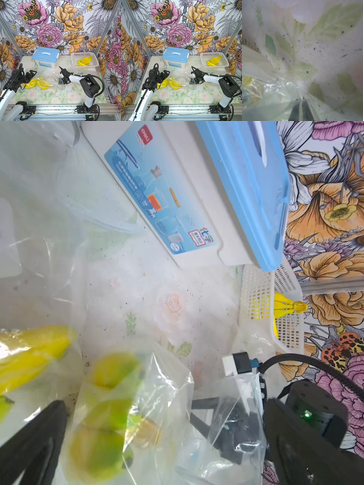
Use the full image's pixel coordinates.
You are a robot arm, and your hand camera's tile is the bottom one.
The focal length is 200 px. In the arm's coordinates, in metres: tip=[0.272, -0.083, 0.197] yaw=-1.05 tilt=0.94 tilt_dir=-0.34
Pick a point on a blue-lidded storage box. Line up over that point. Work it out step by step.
Blue-lidded storage box: at (201, 225)
Spot straight below the gripper: (44, 356)
Error right in the picture ≈ 0.175 m
Error up in the picture ≈ 0.167 m
Picture right, in the arm's axes = (cos(yaw), sin(yaw)) = (cos(-1.05), sin(-1.05)) = (0.498, -0.867)
Picture up, in the arm's axes = (-sin(yaw), cos(yaw)) = (0.867, 0.498)
Move = error right * picture right + error up * picture up = 0.175 * (0.498, -0.867) + 0.167 * (0.867, 0.498) = (0.232, -0.069) m
Target = tip + move = (0.272, -0.083) + (0.232, -0.069) = (0.504, -0.152) m
Distance to move = sqrt(0.232^2 + (-0.069)^2) = 0.242 m
Lined up before moving (within 0.02 m)? 0.242 >= 0.02, so no
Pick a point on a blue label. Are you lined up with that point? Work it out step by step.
Blue label: at (159, 196)
Spot straight below the gripper: (44, 356)
Error right in the picture ≈ 0.126 m
Error up in the picture ≈ 0.204 m
Picture right, in the arm's axes = (cos(yaw), sin(yaw)) = (cos(-1.05), sin(-1.05)) = (0.498, -0.867)
Picture up, in the arm's axes = (-sin(yaw), cos(yaw)) = (0.867, 0.498)
Move = error right * picture right + error up * picture up = 0.126 * (0.498, -0.867) + 0.204 * (0.867, 0.498) = (0.240, -0.008) m
Target = tip + move = (0.272, -0.083) + (0.240, -0.008) = (0.512, -0.091) m
Distance to move = sqrt(0.240^2 + (-0.008)^2) = 0.240 m
Lined up (within 0.02 m)? 0.240 >= 0.02, so no
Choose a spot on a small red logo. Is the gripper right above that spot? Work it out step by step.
Small red logo: at (144, 134)
Spot straight below the gripper: (44, 356)
Error right in the picture ≈ 0.073 m
Error up in the picture ≈ 0.242 m
Picture right, in the arm's axes = (cos(yaw), sin(yaw)) = (cos(-1.05), sin(-1.05)) = (0.498, -0.867)
Picture up, in the arm's axes = (-sin(yaw), cos(yaw)) = (0.867, 0.498)
Move = error right * picture right + error up * picture up = 0.073 * (0.498, -0.867) + 0.242 * (0.867, 0.498) = (0.246, 0.057) m
Target = tip + move = (0.272, -0.083) + (0.246, 0.057) = (0.518, -0.026) m
Distance to move = sqrt(0.246^2 + 0.057^2) = 0.253 m
Lined up (within 0.02 m)? 0.253 >= 0.02, so no
